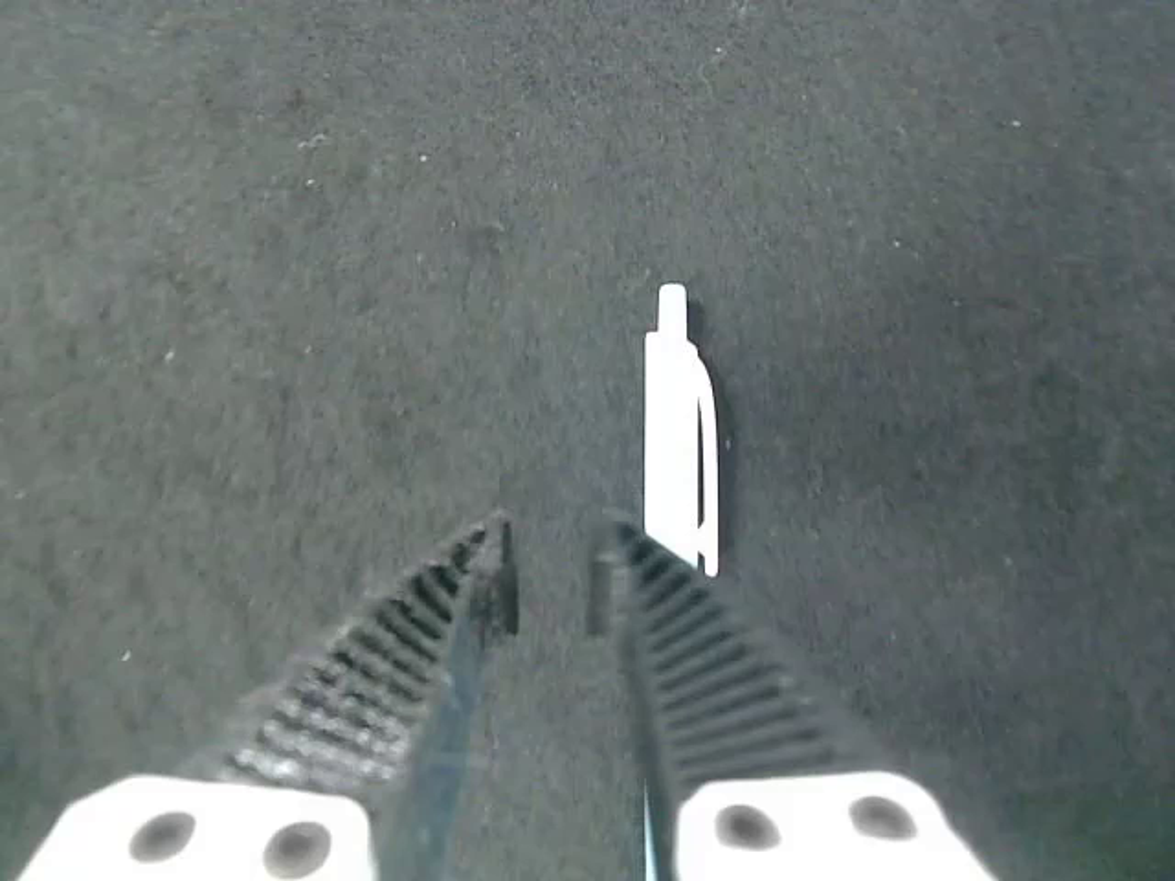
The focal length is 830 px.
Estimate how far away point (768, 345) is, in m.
0.179
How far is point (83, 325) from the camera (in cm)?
19.3
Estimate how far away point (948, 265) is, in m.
0.176
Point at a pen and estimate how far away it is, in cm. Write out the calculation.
Location: (678, 432)
Endpoints: (645, 429), (715, 429)
Span in pixels = 715 − 645 = 70 px
True span ≈ 1.5 cm
Distance from the camera = focal length × true span ÷ span in pixels = 830 × 1.5 ÷ 70 = 17.8 cm
